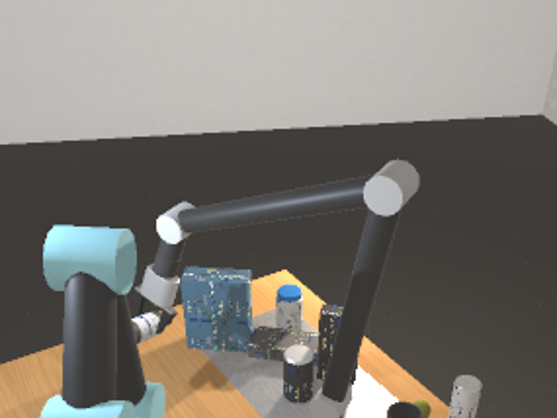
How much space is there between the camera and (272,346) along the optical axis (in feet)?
5.13

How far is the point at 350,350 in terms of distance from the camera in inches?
42.93

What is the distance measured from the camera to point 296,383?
1.41 m

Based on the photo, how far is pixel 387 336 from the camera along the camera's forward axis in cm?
269.1

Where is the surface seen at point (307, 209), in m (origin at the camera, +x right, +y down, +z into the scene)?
(0.044, 0.006, 1.041)

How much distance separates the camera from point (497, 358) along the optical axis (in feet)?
8.41

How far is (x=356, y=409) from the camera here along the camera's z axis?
142.6 cm

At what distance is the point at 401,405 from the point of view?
1.30 meters

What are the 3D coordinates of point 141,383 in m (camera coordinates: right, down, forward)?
(-0.232, 0.297, 1.106)

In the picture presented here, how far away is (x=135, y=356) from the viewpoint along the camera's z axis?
3.513ft

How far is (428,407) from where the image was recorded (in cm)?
138.1
